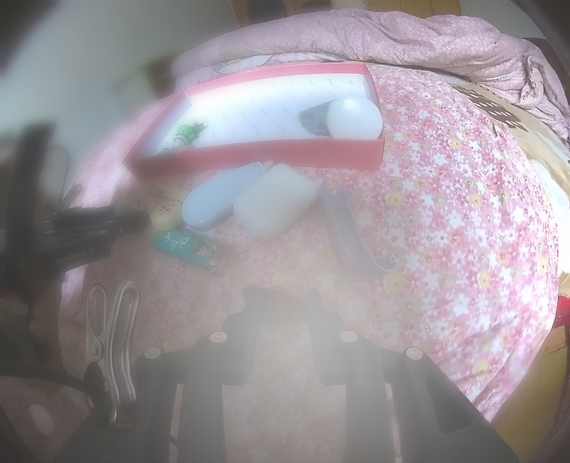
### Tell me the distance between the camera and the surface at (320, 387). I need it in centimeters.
9.9 centimetres.

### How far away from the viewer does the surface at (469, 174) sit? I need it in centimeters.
12.8 centimetres.

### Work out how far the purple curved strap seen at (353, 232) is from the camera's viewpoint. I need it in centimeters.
13.4 centimetres.

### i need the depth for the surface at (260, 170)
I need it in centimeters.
16.7 centimetres.

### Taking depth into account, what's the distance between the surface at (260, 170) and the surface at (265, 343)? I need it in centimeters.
12.5 centimetres.

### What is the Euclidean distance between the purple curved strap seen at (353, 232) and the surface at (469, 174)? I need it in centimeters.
12.0 centimetres.

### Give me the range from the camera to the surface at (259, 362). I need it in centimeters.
11.4 centimetres.

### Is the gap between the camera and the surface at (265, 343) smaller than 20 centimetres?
Yes.

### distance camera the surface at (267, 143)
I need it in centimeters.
15.5 centimetres.

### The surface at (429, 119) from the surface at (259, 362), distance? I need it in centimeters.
25.3 centimetres.

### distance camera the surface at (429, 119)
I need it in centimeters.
16.1 centimetres.

